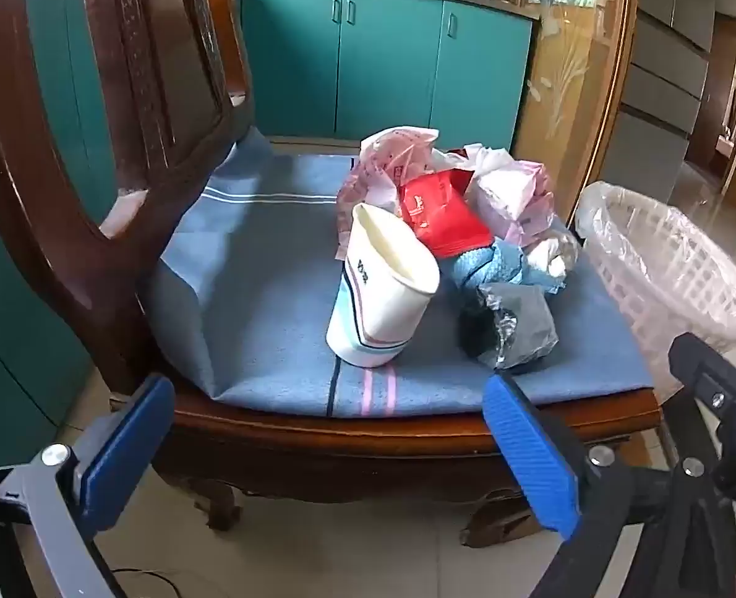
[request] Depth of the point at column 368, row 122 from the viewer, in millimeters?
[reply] 1548 millimeters
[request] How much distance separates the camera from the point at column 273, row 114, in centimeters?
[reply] 149.7 centimeters
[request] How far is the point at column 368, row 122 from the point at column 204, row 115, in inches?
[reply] 55.0 inches
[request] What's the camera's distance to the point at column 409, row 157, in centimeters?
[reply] 31.0 centimeters
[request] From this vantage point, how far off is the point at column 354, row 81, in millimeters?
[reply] 1416 millimeters
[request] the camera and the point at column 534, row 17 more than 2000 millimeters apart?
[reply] nope
